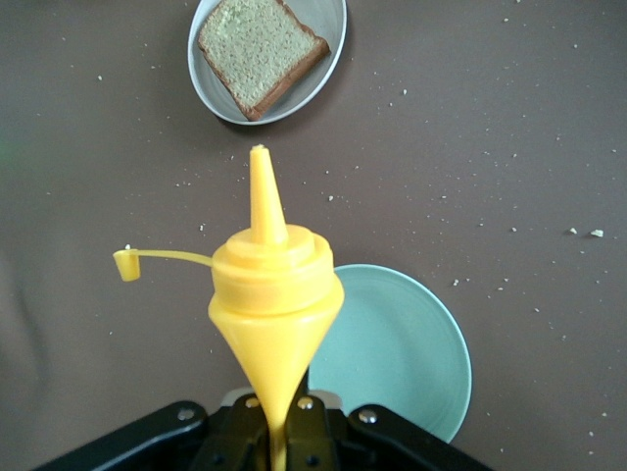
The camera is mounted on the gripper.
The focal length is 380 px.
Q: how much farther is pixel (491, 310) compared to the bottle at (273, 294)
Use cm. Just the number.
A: 24.0
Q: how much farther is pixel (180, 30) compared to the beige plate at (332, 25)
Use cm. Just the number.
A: 8.9
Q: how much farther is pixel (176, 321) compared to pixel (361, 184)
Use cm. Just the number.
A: 8.7
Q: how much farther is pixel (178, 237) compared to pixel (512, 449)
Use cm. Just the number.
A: 14.5
